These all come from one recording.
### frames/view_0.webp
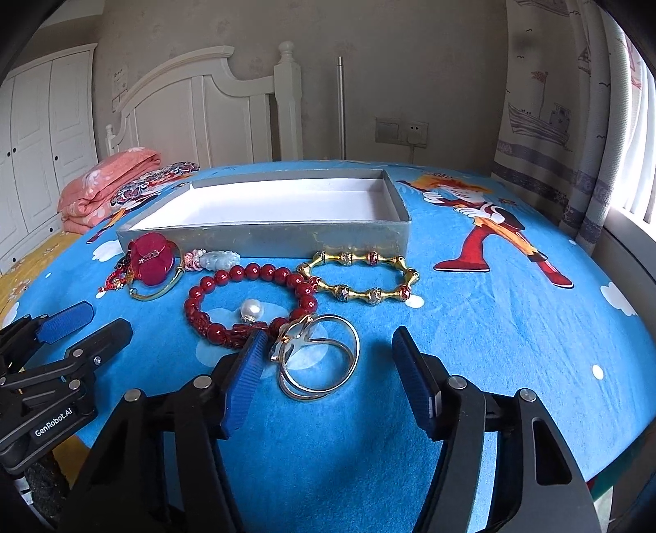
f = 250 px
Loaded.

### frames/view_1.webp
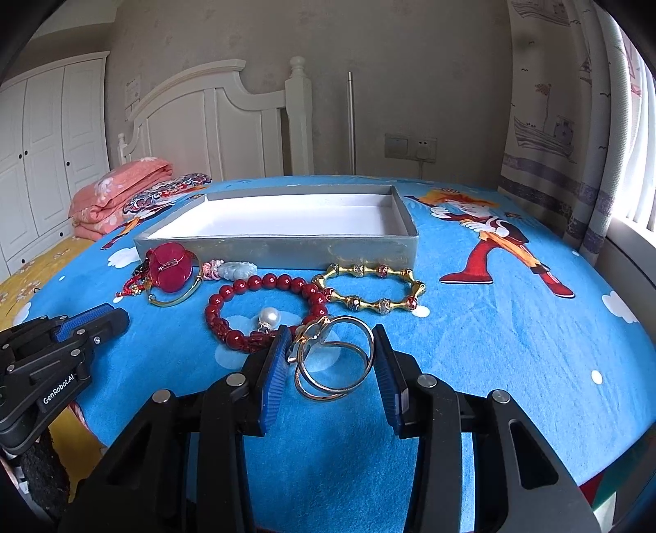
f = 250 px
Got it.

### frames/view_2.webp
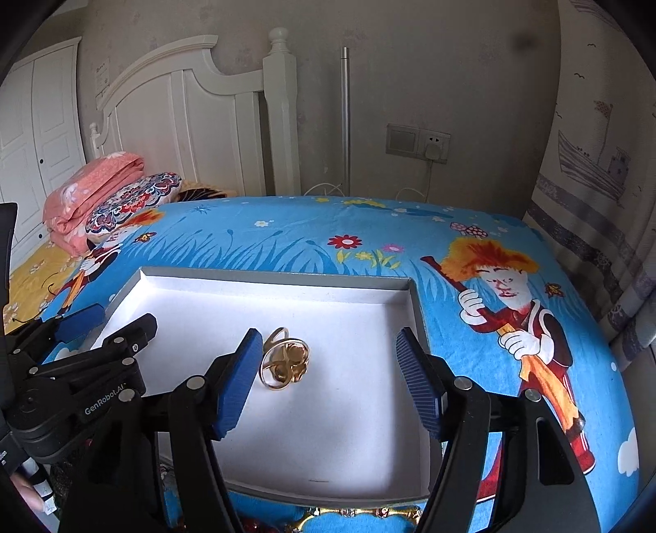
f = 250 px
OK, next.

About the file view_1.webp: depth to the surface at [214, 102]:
0.841 metres
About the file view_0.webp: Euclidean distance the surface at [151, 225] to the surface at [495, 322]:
0.357 metres
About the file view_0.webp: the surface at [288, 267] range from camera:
0.173 metres
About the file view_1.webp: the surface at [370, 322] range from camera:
0.157 metres
